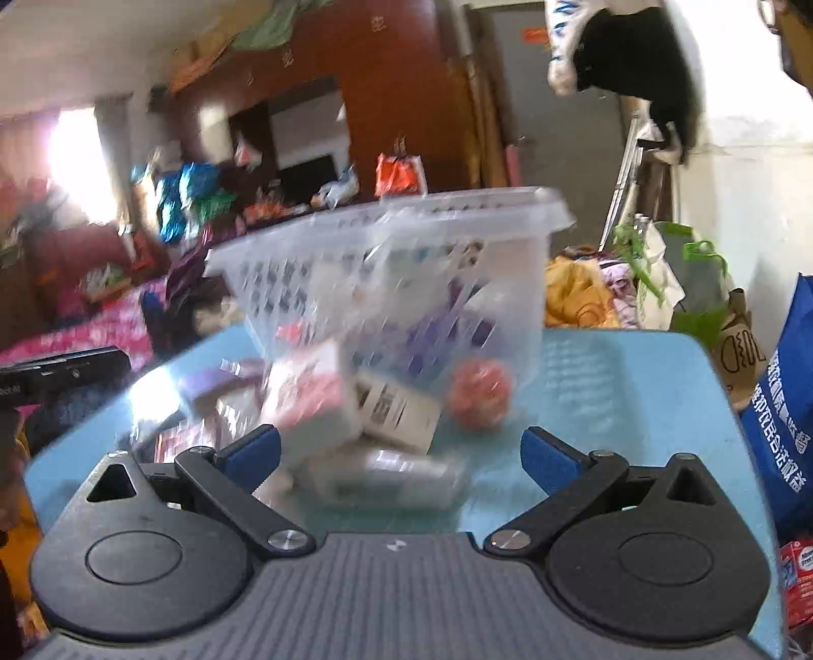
[request] Is the red ball slimmer than 0.051 m?
[reply] Yep
[request] Keeping the pink-and-white box at (310,396) where it is, which way must the red ball be moved to reach it, right or left?
[reply] left
[request] So if the barcode at (397,411) were to go to where the red ball at (480,394) is, what's that move in the camera's left/right, up/down and forward/back? Give it in meters.
[reply] right: 0.049, up: 0.009 and forward: 0.004
